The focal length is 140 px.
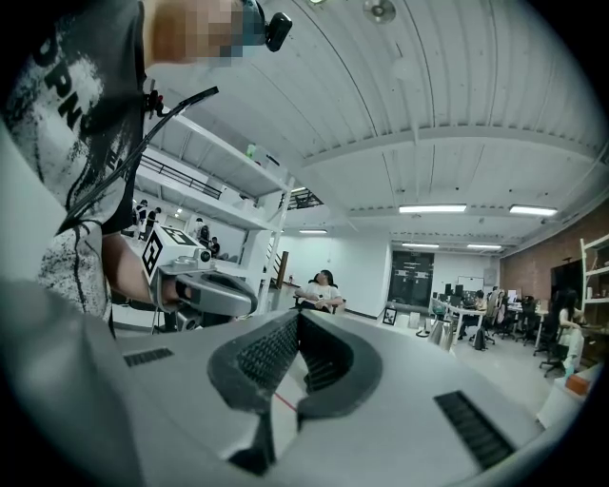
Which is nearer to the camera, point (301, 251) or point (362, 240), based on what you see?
point (362, 240)

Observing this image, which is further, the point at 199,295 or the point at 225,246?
the point at 225,246

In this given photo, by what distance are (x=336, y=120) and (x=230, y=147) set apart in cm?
137.6

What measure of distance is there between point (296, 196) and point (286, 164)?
11.417 feet

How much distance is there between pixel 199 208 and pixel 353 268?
176.37 inches

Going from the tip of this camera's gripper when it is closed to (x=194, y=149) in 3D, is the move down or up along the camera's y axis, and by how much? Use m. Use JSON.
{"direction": "up", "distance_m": 0.823}

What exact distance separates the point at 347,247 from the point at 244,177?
167.10 inches

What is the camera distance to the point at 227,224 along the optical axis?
58.07 inches

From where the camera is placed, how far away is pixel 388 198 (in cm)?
279.7

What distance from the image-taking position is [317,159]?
2.040 m

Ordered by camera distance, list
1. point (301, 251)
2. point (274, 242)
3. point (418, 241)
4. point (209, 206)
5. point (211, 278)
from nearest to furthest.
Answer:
1. point (211, 278)
2. point (209, 206)
3. point (274, 242)
4. point (418, 241)
5. point (301, 251)

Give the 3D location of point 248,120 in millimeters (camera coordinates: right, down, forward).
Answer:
(-755, -1654, 1546)

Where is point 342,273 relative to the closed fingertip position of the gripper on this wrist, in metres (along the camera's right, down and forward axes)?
(1.321, 1.080, 4.652)

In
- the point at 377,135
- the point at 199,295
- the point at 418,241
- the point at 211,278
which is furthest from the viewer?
the point at 418,241

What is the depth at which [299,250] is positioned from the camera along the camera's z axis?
19.865 ft

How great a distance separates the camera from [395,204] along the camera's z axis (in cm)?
290.3

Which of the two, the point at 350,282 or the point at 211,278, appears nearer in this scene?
the point at 211,278

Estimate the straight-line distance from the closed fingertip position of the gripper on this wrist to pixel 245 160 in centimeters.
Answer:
123.6

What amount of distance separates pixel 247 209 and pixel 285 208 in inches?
14.76

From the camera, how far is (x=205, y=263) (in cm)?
19.1

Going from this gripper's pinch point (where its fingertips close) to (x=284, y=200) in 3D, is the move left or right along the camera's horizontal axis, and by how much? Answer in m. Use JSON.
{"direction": "left", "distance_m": 0.177}

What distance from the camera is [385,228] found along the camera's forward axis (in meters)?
4.242

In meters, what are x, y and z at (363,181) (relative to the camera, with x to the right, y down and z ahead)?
(1.136, -1.144, 2.517)

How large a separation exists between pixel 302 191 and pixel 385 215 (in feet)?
10.732

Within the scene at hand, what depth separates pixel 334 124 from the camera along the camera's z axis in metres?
1.519

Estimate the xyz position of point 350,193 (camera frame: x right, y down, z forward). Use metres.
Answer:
(1.051, -1.060, 3.040)

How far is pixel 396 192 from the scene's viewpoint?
2.495 metres
